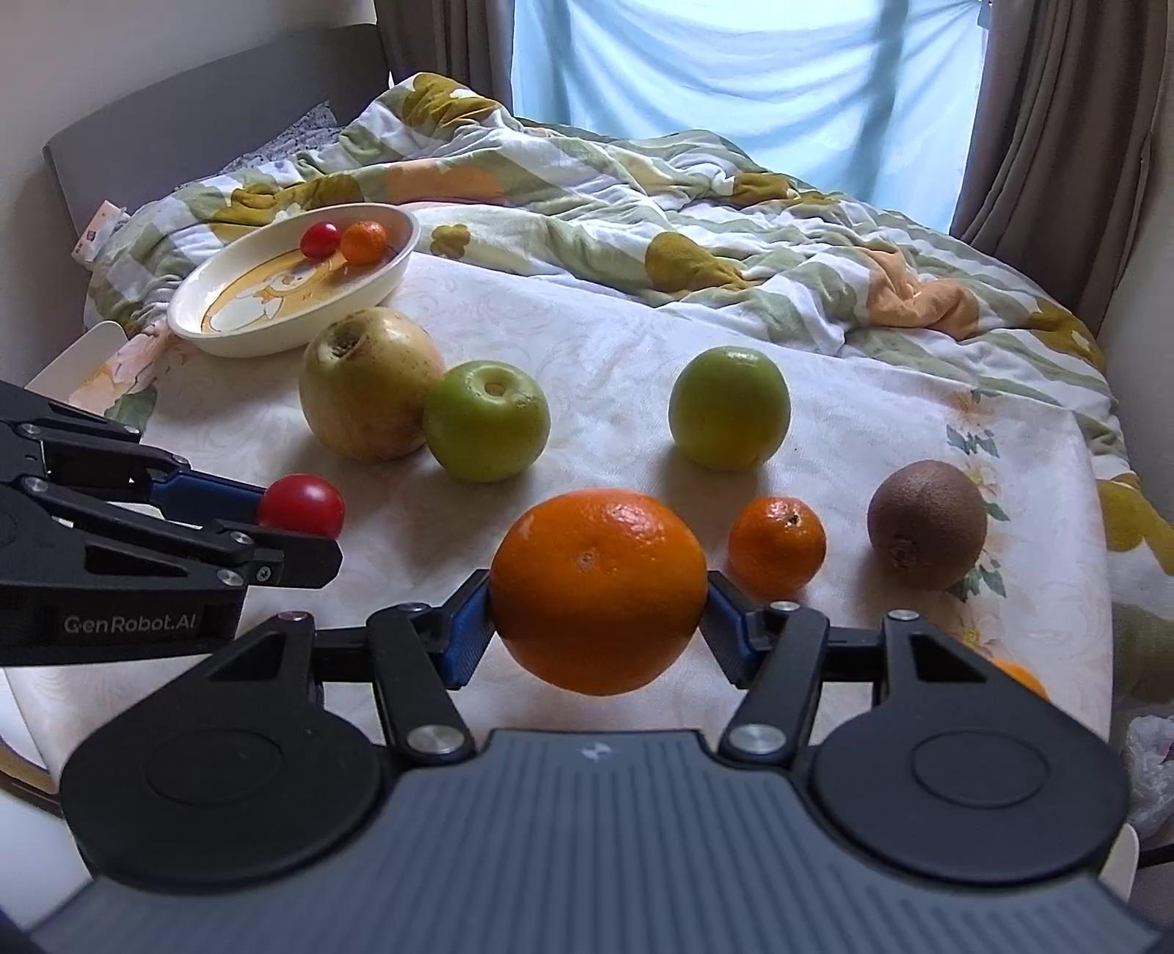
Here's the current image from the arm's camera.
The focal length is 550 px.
Seen from the camera, is the motion left or right when the hand shifts sideways from where the large orange at (596, 581) is to where the kiwi is? Return JSON.
=> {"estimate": "right"}
From the camera's view, which side of the large orange at (596, 581) faces away from the kiwi, left or right, so a sideways reach there won't hit the kiwi? Return JSON.
=> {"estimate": "left"}
Would the kiwi need a longer hook than the large orange at (596, 581) to pull it in to the camera? Return JSON.
=> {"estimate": "yes"}
